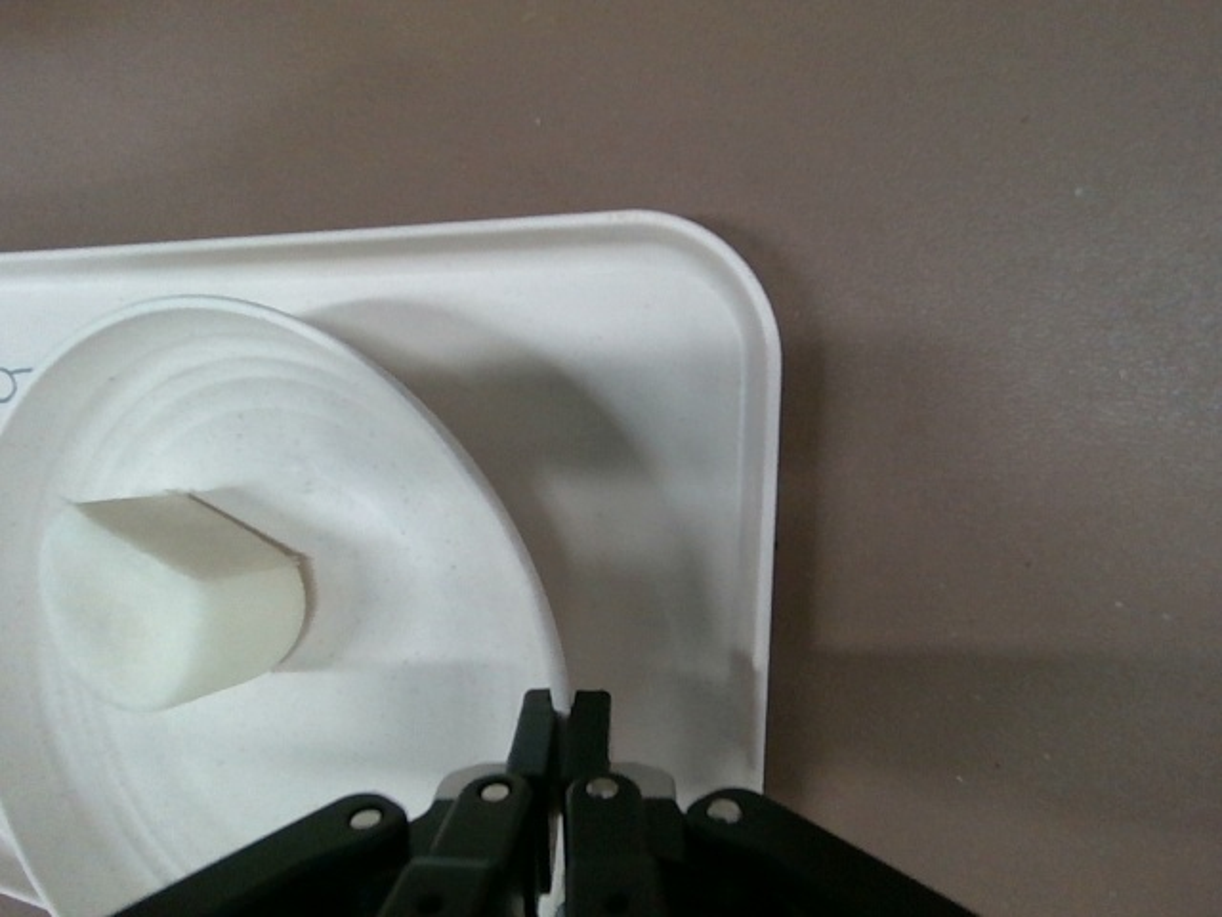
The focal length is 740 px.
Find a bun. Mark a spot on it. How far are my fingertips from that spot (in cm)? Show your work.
Where the fingertips would meet: pixel (567, 730), depth ≈ 16.4 cm
Bun: pixel (170, 600), depth ≈ 17.2 cm
Ahead = object depth − fingertip depth = 17.2 − 16.4 = 0.8 cm
Right of the fingertips ≈ -9.4 cm
Down from the fingertips ≈ -2.7 cm
Distance = √(ahead² + right² + down²) = √(0.8² + (-9.4)² + (-2.7)²) = 9.8 cm
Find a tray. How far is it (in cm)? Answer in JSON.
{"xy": [671, 365], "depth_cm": 17.8}
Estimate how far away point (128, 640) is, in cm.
17.5
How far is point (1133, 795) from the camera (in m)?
0.152
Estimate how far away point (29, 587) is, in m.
0.222
